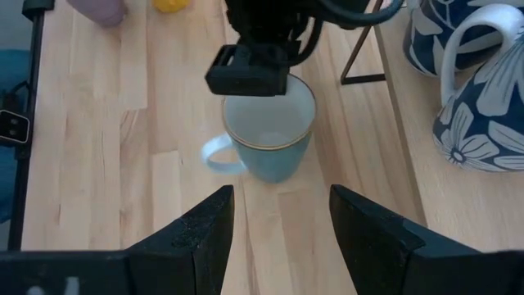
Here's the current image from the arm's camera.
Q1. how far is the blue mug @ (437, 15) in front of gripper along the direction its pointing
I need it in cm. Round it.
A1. The along-axis distance from the fingertips to the blue mug @ (437, 15) works out to 11 centimetres.

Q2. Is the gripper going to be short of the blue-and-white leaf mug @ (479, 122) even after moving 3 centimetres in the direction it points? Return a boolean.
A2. true

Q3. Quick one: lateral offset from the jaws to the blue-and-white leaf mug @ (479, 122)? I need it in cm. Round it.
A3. Compared with the fingertips, the blue-and-white leaf mug @ (479, 122) sits off to the side by 13 centimetres to the right.

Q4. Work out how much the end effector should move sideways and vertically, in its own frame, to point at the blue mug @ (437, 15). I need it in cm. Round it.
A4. The sideways and vertical offset from the gripper's axis to the blue mug @ (437, 15) is 12 centimetres to the right and 8 centimetres up.

